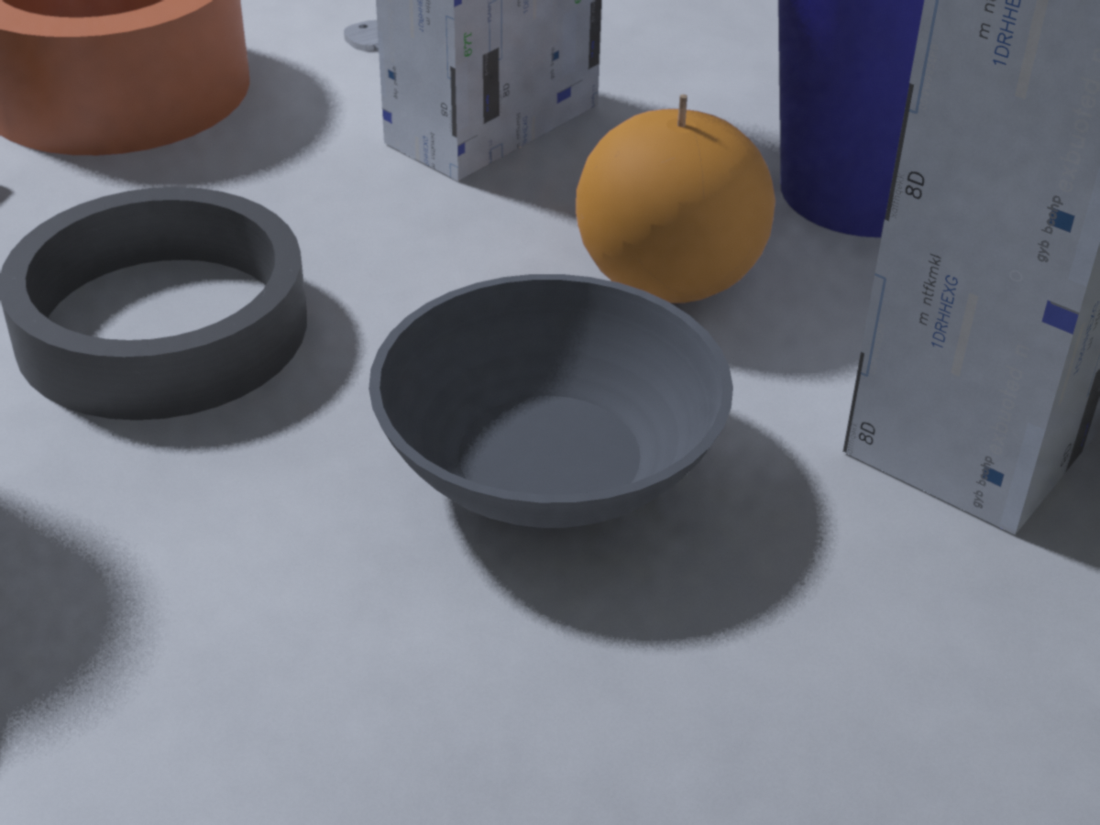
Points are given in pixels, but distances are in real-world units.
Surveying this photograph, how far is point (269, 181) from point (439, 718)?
0.26 meters

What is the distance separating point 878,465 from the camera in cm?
45.5

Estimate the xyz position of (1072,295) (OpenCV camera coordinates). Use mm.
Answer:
(128, -29, 386)

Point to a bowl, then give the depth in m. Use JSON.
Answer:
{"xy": [550, 397], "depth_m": 0.474}

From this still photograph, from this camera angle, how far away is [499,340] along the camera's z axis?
47.4 cm

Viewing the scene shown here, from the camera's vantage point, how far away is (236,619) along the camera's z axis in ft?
1.34

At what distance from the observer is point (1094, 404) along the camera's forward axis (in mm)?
449

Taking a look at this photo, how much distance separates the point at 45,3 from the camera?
0.63 metres

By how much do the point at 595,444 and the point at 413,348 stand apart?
60 millimetres

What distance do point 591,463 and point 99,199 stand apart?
0.19 metres

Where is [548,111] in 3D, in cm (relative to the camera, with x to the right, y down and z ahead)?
(-0.1, -11.4, 59.5)

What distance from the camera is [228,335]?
0.46 metres

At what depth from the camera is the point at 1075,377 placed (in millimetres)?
414

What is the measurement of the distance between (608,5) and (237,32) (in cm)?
17.1

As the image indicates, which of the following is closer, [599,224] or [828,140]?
[599,224]

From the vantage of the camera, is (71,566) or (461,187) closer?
(71,566)

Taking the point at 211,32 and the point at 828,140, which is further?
the point at 211,32

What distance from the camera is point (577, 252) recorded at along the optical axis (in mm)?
540
